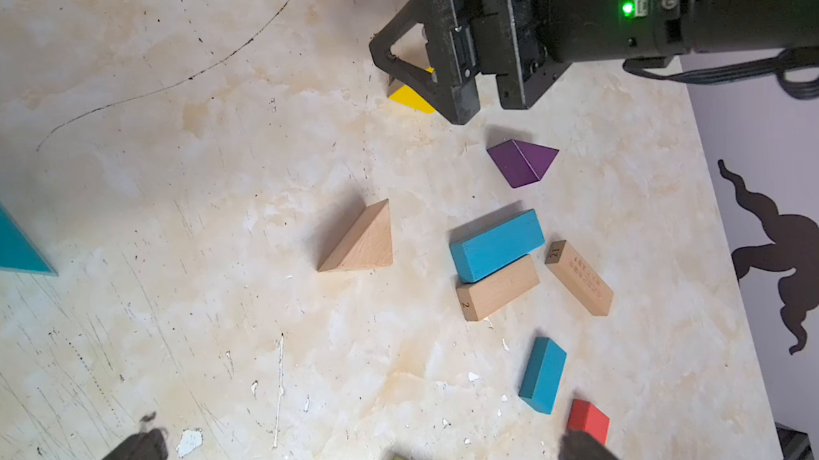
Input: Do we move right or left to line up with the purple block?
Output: Right
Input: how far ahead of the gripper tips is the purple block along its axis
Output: 0.266 m
